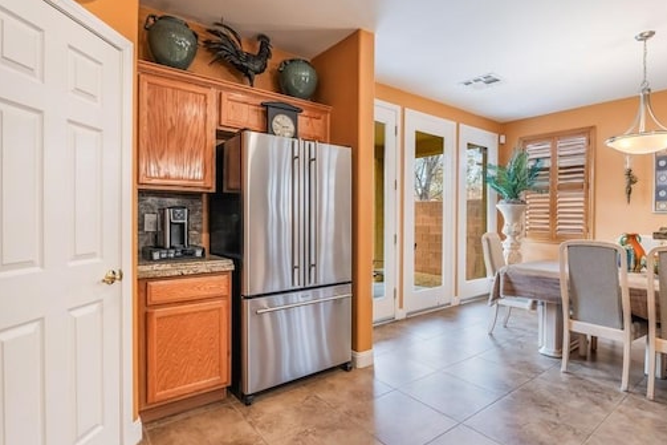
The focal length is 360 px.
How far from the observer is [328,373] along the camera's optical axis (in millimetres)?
2750

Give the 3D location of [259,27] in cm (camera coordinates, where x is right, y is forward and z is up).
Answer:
(-60, 283, 155)

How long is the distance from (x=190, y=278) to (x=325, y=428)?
118 centimetres

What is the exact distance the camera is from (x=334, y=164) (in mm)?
2717

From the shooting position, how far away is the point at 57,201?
4.53 feet

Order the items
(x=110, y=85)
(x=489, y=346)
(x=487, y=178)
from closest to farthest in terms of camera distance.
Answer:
1. (x=110, y=85)
2. (x=489, y=346)
3. (x=487, y=178)

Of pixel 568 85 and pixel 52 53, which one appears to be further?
pixel 568 85

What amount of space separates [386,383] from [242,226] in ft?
5.10

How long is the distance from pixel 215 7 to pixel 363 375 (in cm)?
294

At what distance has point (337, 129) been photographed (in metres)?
3.11

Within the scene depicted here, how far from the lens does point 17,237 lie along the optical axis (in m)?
1.24

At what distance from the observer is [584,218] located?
4886 mm

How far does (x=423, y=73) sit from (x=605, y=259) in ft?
7.87

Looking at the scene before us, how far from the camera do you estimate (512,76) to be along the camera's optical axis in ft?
12.7

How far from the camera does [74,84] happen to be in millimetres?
1467

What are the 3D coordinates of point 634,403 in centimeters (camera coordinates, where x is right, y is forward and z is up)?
(194, 238, -117)

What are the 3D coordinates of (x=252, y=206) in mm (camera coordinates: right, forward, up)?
(-530, 2282, 101)

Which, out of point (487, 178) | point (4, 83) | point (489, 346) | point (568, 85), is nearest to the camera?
point (4, 83)

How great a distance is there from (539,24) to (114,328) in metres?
3.54

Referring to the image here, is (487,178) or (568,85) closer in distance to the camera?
(568,85)

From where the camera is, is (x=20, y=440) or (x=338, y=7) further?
(x=338, y=7)

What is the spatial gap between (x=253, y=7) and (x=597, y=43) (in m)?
2.86

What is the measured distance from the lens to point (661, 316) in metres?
2.45
